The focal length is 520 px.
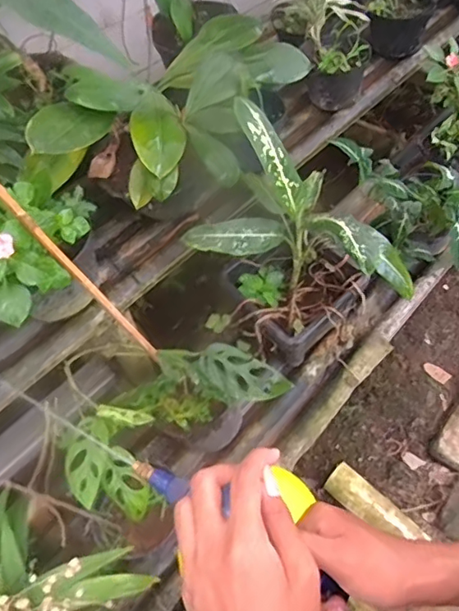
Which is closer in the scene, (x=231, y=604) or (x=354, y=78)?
(x=231, y=604)

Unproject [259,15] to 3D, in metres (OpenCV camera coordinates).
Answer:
(0.077, -0.773, 1.300)

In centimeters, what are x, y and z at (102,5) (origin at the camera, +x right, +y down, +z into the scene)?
(-42.1, -100.2, 168.2)

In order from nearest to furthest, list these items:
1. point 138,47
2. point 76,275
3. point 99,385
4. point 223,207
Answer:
point 76,275 → point 223,207 → point 99,385 → point 138,47

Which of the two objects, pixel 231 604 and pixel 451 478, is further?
pixel 451 478

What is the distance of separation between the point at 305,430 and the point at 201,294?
0.974 metres

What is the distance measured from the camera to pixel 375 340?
1.197 metres

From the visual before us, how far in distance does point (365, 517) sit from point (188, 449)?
639 mm

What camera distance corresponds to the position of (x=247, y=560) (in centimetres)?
31.0

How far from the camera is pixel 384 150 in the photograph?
215.8 cm

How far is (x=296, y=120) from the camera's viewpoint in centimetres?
121.0

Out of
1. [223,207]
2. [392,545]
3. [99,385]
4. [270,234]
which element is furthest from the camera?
[99,385]

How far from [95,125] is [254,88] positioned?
1.088ft

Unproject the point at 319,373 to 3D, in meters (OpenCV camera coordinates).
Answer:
(0.205, 0.146, 1.192)

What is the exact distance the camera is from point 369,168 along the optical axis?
1.110 m

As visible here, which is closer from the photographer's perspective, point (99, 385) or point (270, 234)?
point (270, 234)

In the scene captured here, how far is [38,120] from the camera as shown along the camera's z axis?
2.794 ft

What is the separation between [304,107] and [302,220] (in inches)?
18.31

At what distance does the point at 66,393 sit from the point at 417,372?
43.26 inches

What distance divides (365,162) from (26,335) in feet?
2.501

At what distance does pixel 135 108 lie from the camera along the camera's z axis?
0.904 meters

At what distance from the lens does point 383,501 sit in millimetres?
1435

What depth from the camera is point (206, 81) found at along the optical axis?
3.259 feet
